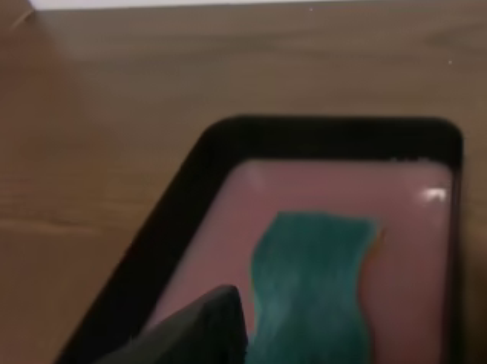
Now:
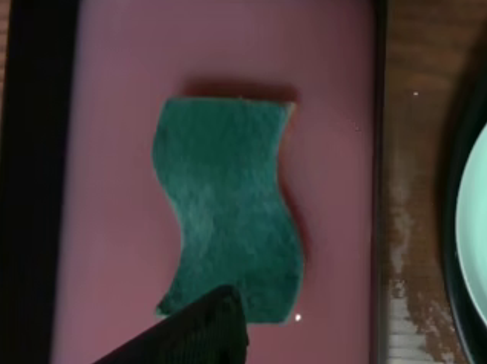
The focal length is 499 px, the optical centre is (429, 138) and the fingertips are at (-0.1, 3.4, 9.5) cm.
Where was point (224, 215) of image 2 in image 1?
[303, 299]
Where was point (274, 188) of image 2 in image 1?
[352, 294]
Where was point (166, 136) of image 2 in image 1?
[268, 241]
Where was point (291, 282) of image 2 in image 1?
out of view
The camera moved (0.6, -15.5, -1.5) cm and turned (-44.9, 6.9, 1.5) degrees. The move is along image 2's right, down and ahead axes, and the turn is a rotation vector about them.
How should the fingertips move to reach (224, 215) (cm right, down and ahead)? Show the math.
In image 1: (303, 299)
Lens distortion: small
Without the rotation = (303, 299) rotated by (44.9, -6.9, -1.5) degrees = (222, -114)
Disparity in y = -114 - 215 = -329 px
Pixels from centre = -114 - 138 = -252 px
Depth = (focal length * move down - pixels from centre * move ahead) / disparity = (499 * (-15.5) - (-252) * (-1.5)) / (-329) = (-7734.5 - 378) / (-329) = -8112.5 / (-329) = 24.7 cm
Right of the camera = (x - centre x) * depth / focal length = (224 - 429) * 24.7 / 499 = -10.1 cm
Down from the camera = (y - centre y) * depth / focal length = (215 - 138) * 24.7 / 499 = 3.8 cm
Offset = (right, down, depth) - fingertips = (-10.1, 3.8, 24.7) - (-0.1, 3.4, 9.5) = (-10.0, 0.4, 15.2) cm
Would closing now pinch that exact spot? no
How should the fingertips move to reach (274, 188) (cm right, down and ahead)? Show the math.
In image 1: (352, 294)
Lens distortion: small
Without the rotation = (352, 294) rotated by (44.9, -6.9, -1.5) degrees = (276, -121)
Disparity in y = -121 - 188 = -309 px
Pixels from centre = -121 - 138 = -259 px
Depth = (focal length * move down - pixels from centre * move ahead) / disparity = (499 * (-15.5) - (-259) * (-1.5)) / (-309) = (-7734.5 - 388.5) / (-309) = -8123 / (-309) = 26.3 cm
Right of the camera = (x - centre x) * depth / focal length = (274 - 429) * 26.3 / 499 = -8.2 cm
Down from the camera = (y - centre y) * depth / focal length = (188 - 138) * 26.3 / 499 = 2.6 cm
Offset = (right, down, depth) - fingertips = (-8.2, 2.6, 26.3) - (-0.1, 3.4, 9.5) = (-8.1, -0.8, 16.8) cm
Would closing now pinch that exact spot? no
